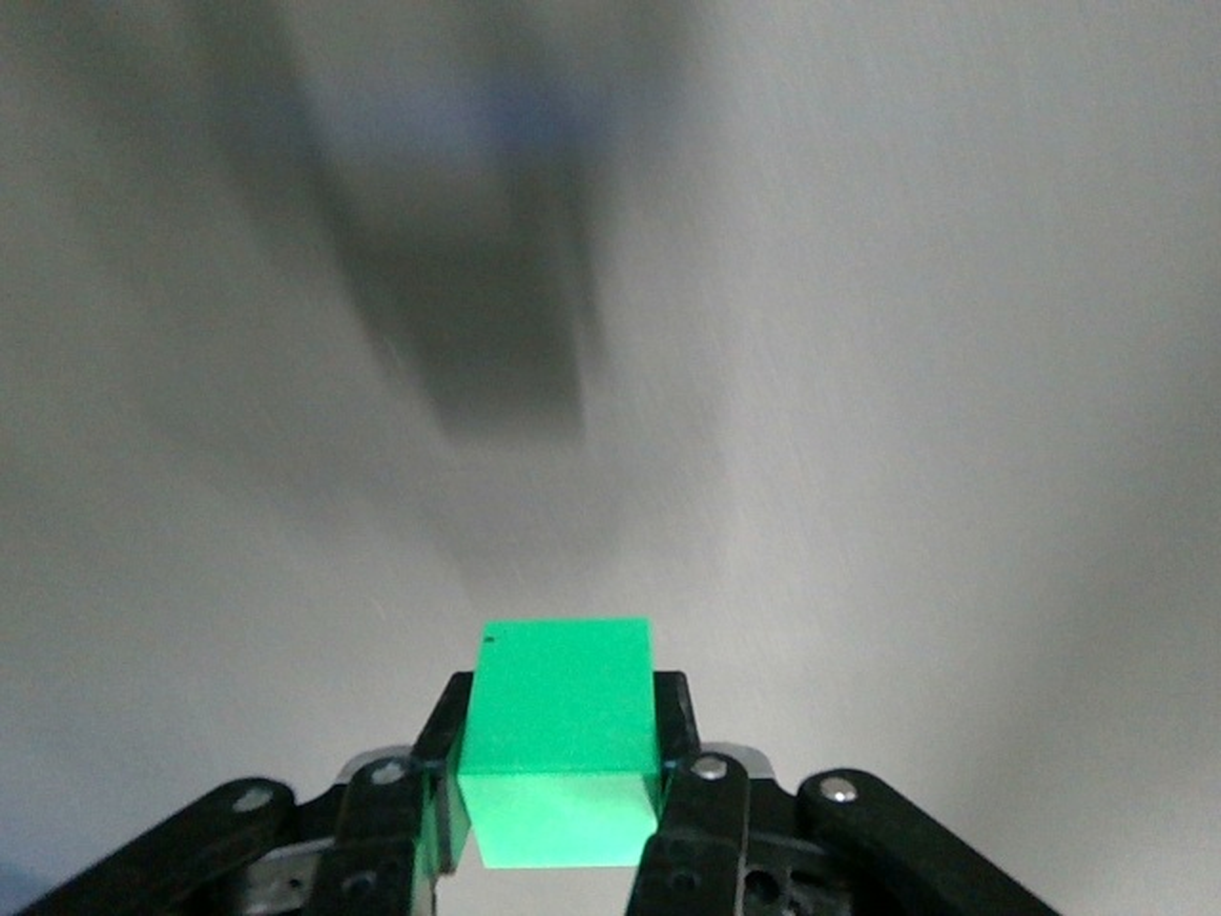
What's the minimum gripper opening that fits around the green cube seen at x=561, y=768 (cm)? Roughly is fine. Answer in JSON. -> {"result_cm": 3}
